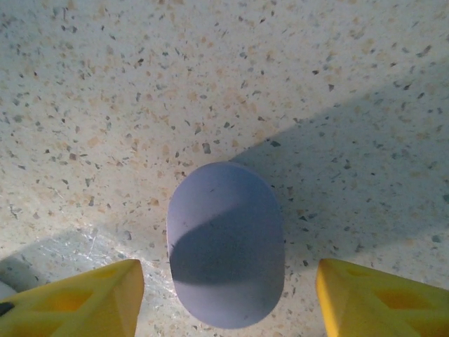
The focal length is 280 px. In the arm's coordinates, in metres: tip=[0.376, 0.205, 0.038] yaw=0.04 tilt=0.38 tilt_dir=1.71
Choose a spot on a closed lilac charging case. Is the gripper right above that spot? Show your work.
Closed lilac charging case: at (226, 242)
Where the gripper would land: (229, 273)
Error right in the picture ~ -0.001 m
Error up in the picture ~ 0.011 m
Picture right, in the arm's axes = (cos(yaw), sin(yaw)) = (cos(0.04), sin(0.04)) = (0.999, 0.040)
Picture up, in the arm's axes = (-sin(yaw), cos(yaw)) = (-0.040, 0.999)
Move = error right * picture right + error up * picture up = -0.001 * (0.999, 0.040) + 0.011 * (-0.040, 0.999) = (-0.001, 0.011) m
New position = tip + move = (0.376, 0.205) + (-0.001, 0.011) = (0.375, 0.216) m
Distance to move = sqrt((-0.001)**2 + 0.011**2) = 0.011 m
Lined up (within 0.02 m)? 0.011 < 0.02, so yes
